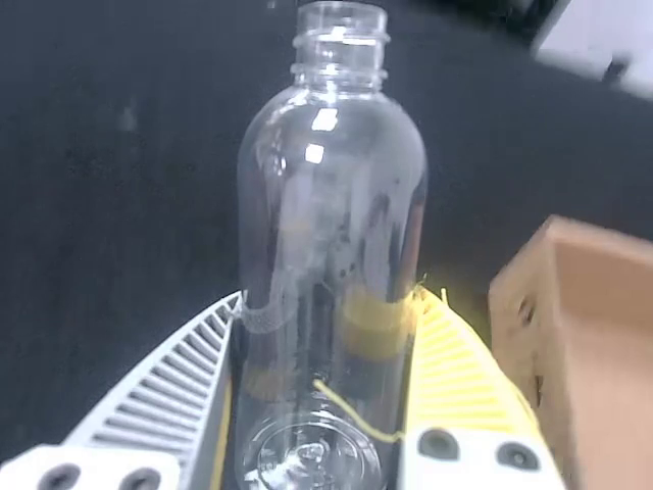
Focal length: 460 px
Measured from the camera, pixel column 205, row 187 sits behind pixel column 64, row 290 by 0.052 metres.
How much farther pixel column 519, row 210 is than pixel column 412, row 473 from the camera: 0.226 metres.
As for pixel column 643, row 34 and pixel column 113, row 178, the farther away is pixel column 643, row 34.
